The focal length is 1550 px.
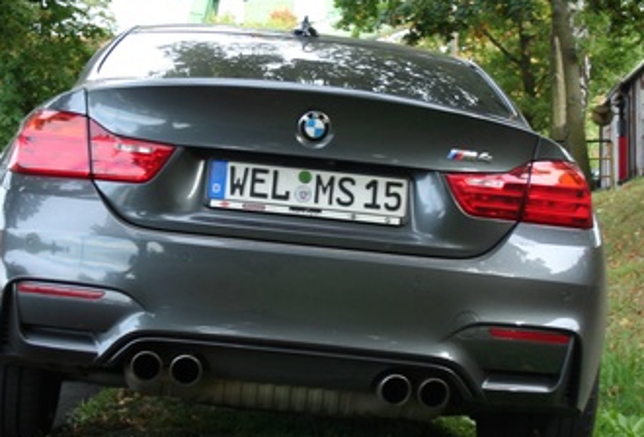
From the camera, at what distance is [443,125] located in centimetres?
472

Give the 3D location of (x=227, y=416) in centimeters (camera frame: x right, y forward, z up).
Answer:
(-38, 624, -80)

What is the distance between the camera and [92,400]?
6.72 meters

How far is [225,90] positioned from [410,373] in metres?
1.03

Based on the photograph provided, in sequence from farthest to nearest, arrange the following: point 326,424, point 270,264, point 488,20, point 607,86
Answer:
point 607,86
point 488,20
point 326,424
point 270,264

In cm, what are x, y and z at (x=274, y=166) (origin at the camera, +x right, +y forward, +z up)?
(-14, 465, 16)

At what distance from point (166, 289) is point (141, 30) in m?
1.56

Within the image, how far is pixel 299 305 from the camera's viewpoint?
459 centimetres

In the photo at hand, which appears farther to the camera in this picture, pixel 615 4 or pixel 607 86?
pixel 607 86

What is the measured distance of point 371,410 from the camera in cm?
476

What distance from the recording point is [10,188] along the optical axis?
4.78 m

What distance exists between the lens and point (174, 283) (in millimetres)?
4581

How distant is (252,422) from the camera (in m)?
6.07

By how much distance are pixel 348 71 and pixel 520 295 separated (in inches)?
39.0

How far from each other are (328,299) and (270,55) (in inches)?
41.9

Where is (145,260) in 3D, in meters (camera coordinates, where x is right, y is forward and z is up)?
(-0.52, 4.59, -0.12)

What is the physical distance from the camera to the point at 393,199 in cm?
466

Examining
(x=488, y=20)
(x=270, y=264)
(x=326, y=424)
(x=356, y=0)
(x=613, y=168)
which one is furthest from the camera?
(x=613, y=168)

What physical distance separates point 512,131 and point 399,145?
374 millimetres

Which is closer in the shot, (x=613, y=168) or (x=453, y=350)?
(x=453, y=350)

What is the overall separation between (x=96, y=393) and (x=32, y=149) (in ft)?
8.22

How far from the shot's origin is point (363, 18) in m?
36.6
